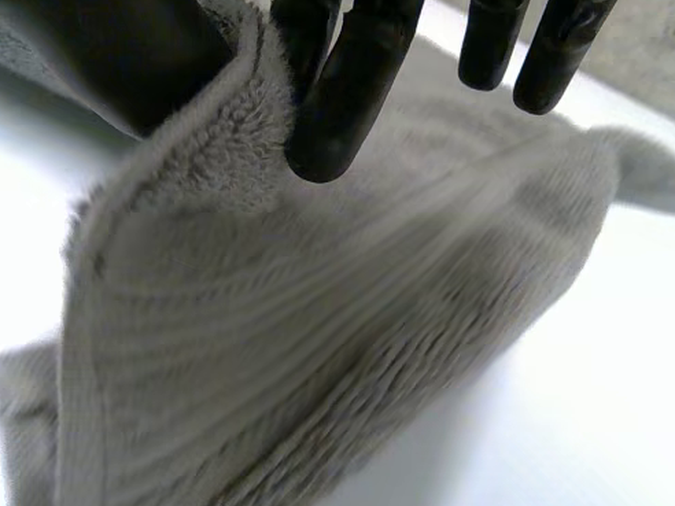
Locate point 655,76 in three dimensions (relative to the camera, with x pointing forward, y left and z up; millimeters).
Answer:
(586, -346, 193)

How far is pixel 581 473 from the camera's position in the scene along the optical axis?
22.7cm

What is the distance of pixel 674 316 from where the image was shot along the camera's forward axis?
1.020 feet

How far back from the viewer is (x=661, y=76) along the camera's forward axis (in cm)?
58.3

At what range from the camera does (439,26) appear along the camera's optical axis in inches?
23.52

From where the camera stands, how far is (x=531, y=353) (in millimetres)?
264

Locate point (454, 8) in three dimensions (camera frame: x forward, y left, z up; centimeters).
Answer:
(68.2, -15.0, 31.3)

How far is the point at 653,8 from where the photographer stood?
566 mm

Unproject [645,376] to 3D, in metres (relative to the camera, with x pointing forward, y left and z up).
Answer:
(0.271, -0.151, -0.061)

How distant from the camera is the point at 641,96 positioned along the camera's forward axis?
0.600m

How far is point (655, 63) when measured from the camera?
58.2 cm

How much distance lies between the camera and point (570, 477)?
8.82 inches
